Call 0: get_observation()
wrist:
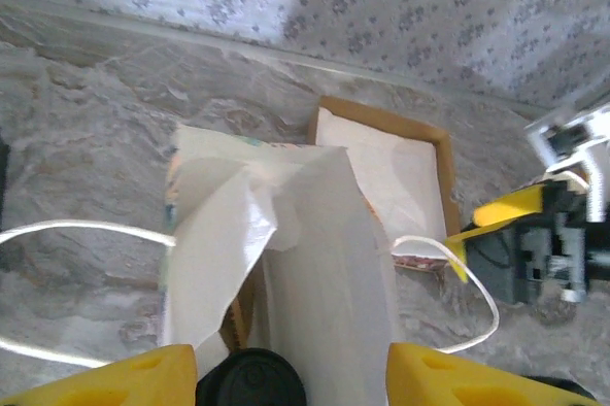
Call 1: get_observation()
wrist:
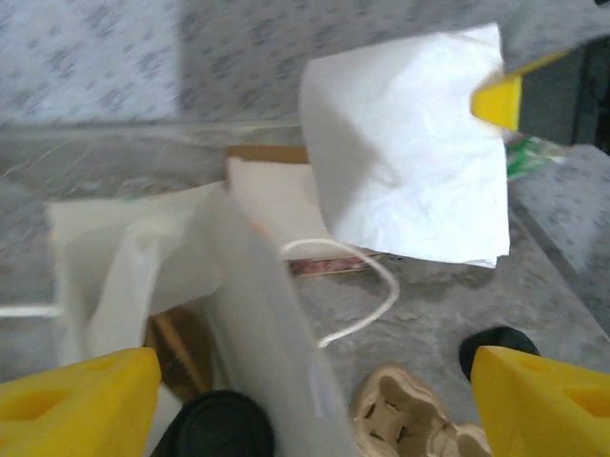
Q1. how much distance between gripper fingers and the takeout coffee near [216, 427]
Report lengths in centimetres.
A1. The fingertips are 24.7 cm from the takeout coffee near [216, 427].

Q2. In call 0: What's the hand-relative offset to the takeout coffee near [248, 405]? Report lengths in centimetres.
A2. It's 3.0 cm left, 18.7 cm down and 14.2 cm forward.

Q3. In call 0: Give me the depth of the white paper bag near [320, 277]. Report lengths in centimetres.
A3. The depth is 32.0 cm.

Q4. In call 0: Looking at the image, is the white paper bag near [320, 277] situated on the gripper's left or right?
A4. Right!

